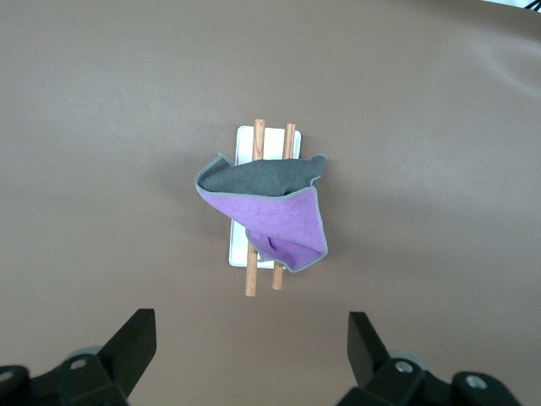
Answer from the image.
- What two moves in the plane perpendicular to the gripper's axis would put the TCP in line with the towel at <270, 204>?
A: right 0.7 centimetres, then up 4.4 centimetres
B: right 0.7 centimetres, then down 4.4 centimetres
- A
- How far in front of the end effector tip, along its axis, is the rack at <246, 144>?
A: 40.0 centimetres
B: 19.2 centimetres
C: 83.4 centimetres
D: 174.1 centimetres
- A
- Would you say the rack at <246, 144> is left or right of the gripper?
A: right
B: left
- B
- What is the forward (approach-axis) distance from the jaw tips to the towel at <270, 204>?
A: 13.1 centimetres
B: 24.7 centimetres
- B
